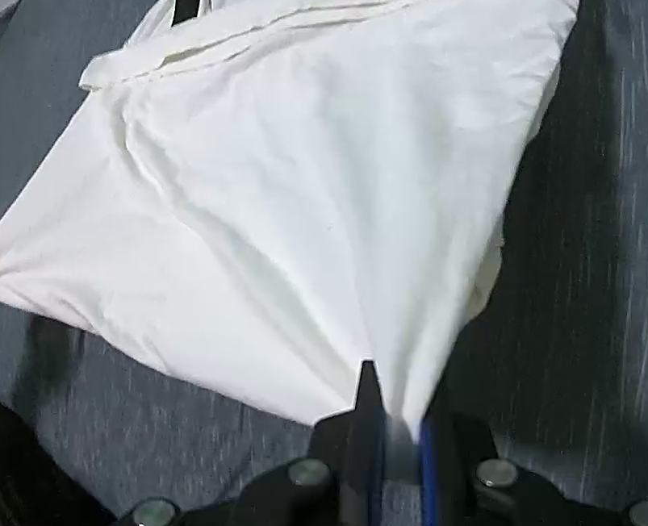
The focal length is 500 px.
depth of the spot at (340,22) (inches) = 9.0
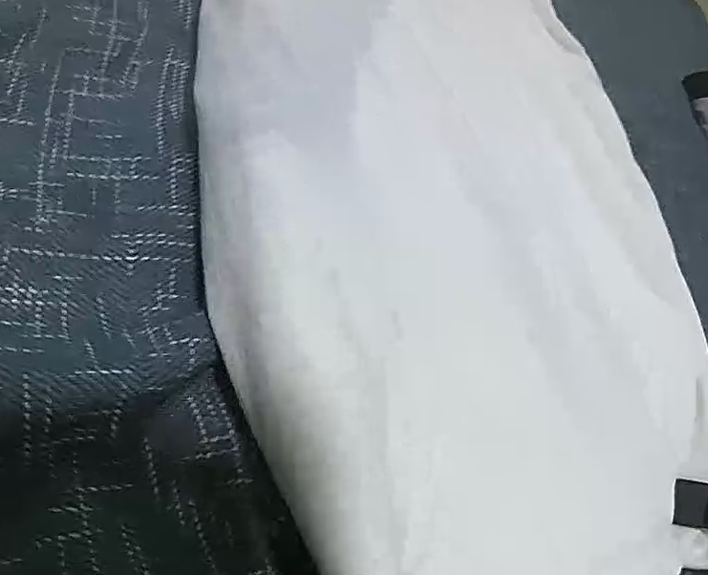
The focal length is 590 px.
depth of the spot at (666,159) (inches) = 17.4
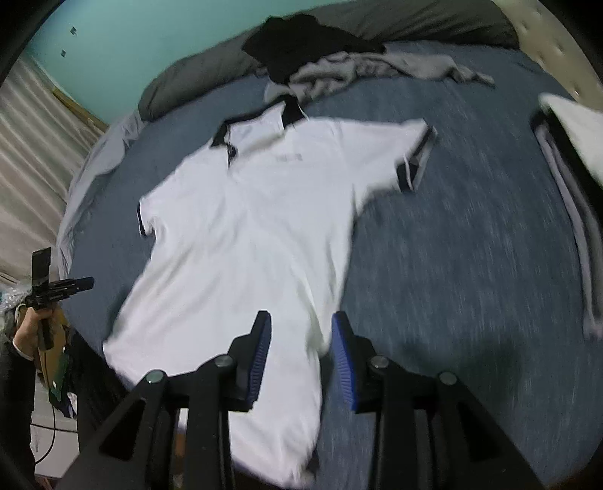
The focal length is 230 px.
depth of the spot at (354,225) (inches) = 11.4
